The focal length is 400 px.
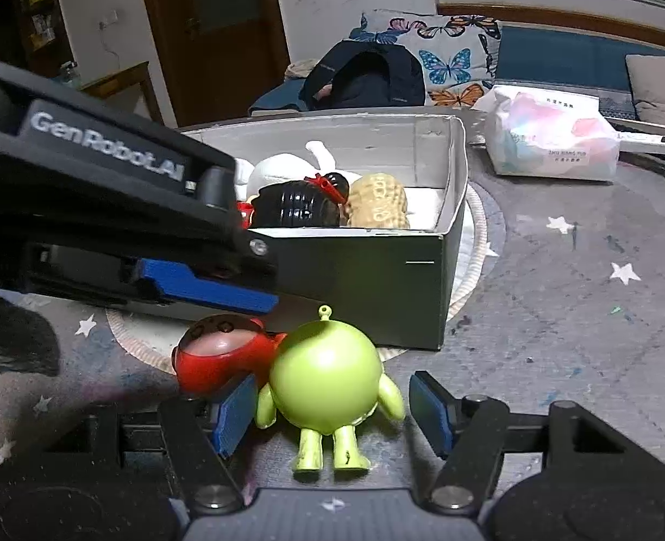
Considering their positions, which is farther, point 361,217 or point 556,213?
point 556,213

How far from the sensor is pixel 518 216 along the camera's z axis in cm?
29.3

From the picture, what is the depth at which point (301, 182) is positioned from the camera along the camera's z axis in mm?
257

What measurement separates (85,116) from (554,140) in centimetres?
35.4

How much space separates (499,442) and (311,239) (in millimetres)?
126

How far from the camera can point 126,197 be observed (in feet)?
0.23

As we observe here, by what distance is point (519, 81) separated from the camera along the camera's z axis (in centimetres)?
152.7

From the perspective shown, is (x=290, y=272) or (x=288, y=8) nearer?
(x=290, y=272)

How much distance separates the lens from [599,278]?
224 mm

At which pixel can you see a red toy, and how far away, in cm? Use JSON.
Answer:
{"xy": [219, 356], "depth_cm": 15.3}

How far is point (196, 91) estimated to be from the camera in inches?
93.54

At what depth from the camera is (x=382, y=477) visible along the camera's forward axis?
156 millimetres

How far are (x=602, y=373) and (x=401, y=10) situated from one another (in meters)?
2.00

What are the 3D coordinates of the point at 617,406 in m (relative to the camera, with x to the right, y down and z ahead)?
(0.140, 0.066, 0.153)

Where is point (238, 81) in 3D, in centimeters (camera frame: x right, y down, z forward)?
(-59.3, -119.5, 230.4)

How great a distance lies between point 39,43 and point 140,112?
4.428 feet

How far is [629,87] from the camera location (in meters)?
1.35

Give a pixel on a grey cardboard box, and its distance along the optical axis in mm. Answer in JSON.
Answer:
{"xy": [388, 285], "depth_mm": 185}

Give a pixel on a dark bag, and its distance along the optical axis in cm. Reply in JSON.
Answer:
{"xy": [366, 73], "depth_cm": 124.2}

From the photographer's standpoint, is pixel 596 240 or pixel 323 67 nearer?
pixel 596 240
